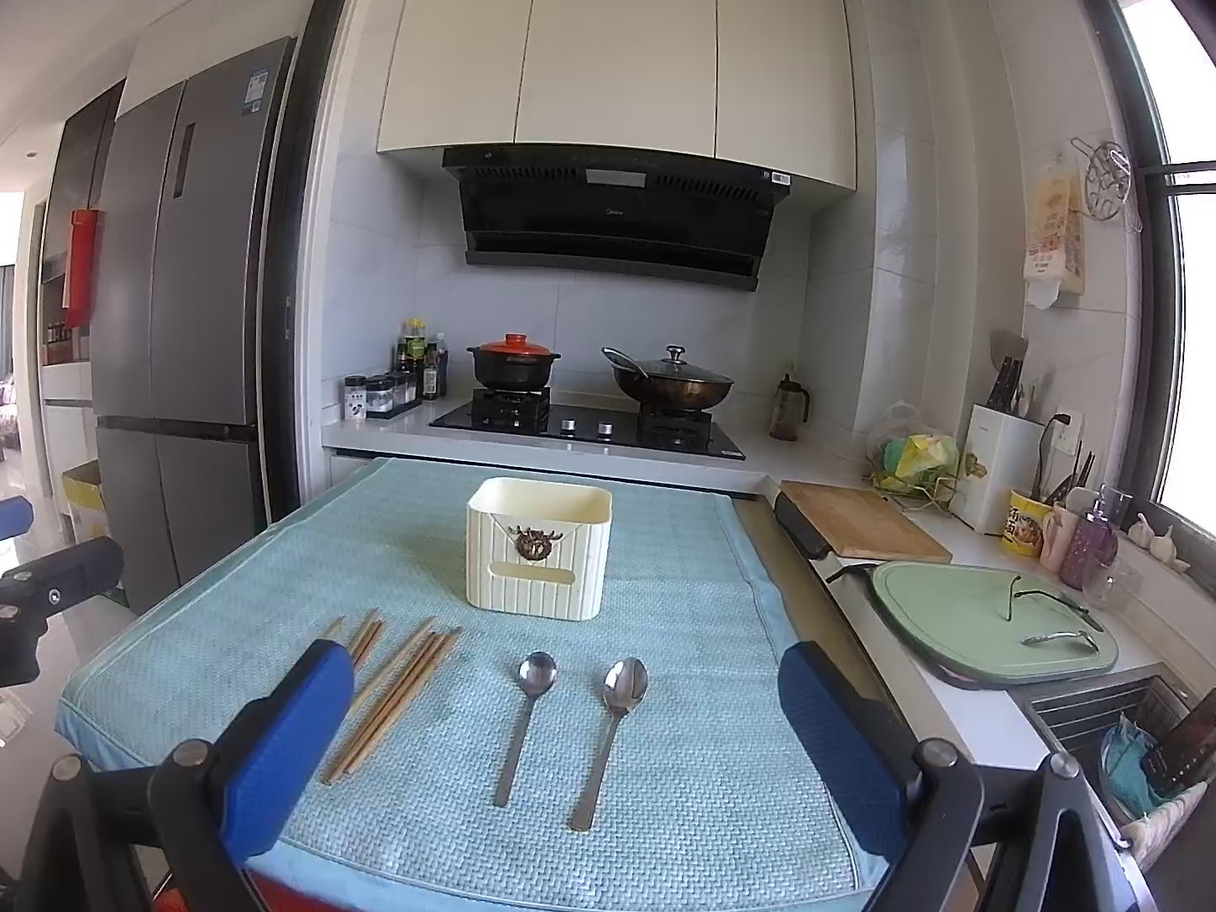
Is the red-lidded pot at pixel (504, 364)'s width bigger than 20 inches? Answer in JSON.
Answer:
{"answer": false}
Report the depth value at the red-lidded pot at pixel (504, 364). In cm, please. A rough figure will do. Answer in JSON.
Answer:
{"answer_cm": 129}
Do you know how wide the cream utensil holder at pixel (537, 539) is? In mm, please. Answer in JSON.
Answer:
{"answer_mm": 157}
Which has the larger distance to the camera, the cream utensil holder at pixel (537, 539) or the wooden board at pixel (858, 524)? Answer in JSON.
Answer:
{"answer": "wooden board"}
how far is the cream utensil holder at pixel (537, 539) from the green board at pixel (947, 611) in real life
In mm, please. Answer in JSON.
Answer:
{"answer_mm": 505}
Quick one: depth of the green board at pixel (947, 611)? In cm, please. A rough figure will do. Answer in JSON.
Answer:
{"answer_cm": 48}
